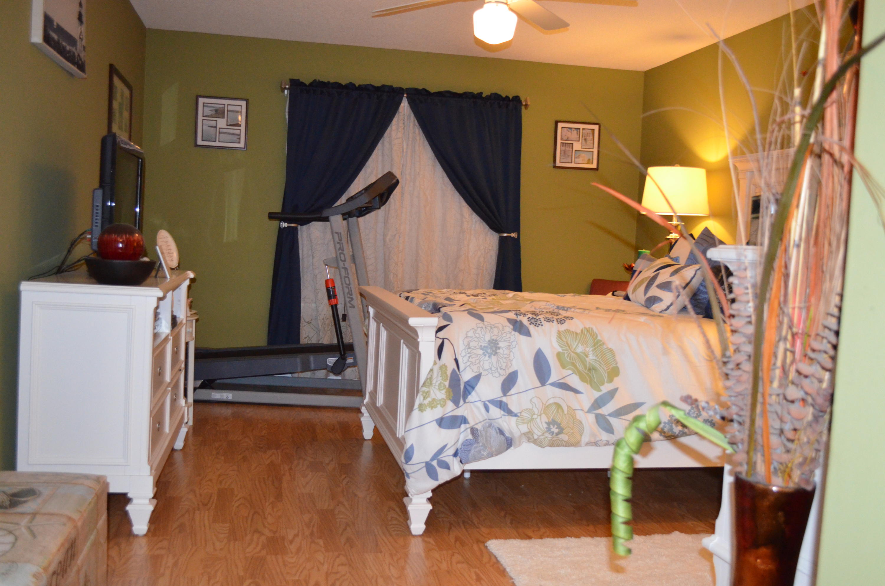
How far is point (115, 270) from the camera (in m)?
3.160
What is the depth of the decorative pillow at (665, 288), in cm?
436.0
